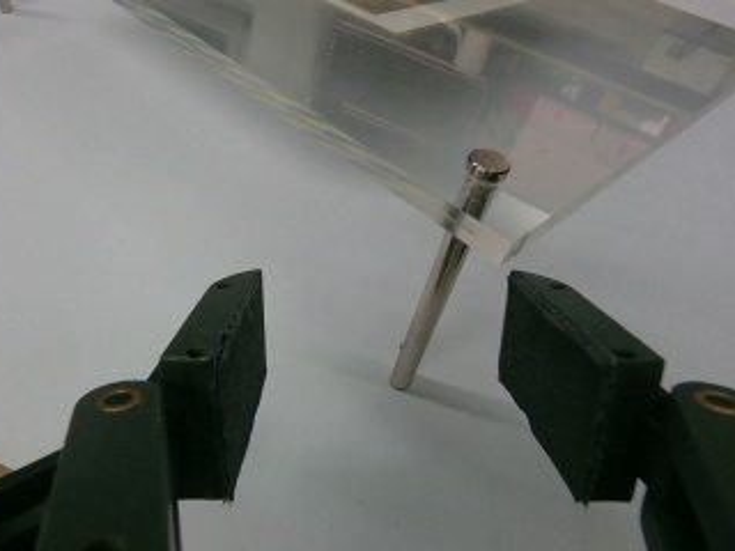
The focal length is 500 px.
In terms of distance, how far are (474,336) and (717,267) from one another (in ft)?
0.271

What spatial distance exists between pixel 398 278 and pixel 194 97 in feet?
0.420

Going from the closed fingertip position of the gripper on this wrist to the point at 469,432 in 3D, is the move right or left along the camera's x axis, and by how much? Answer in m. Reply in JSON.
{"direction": "right", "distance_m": 0.023}

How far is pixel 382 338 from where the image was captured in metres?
0.147

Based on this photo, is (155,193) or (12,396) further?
(155,193)

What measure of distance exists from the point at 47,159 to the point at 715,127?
0.263 meters

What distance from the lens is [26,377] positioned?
0.137m

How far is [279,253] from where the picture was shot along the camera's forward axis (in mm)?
163

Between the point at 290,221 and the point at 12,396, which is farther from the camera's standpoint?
the point at 290,221

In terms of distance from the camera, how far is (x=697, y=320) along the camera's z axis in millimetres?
150

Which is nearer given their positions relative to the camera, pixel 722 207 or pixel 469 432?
pixel 469 432

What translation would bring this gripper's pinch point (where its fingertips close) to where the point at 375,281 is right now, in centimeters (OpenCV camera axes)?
(-0.1, -0.5, 4.5)

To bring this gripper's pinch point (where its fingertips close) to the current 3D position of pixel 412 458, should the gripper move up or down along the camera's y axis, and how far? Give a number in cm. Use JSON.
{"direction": "down", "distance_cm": 3.9}

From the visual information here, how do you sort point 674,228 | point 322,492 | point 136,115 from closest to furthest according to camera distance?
point 322,492, point 674,228, point 136,115

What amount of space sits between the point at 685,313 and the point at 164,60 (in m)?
0.235

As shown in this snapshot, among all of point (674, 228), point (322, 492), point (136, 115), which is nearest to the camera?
point (322, 492)

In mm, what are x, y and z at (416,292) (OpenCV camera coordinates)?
(15, 5, 156)

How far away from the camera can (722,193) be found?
0.179 metres

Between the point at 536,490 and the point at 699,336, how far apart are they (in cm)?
6.9

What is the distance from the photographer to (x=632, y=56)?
0.750 feet

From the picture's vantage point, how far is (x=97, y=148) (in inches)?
7.65

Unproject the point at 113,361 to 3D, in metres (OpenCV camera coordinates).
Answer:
(-0.073, 0.025, 0.140)

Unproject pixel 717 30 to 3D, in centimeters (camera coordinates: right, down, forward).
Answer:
(16.3, -11.4, 24.0)

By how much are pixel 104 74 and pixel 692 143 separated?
0.824 ft

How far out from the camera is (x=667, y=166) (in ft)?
0.614

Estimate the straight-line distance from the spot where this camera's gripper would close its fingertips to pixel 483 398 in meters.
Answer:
0.045

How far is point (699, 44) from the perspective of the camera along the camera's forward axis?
234 mm
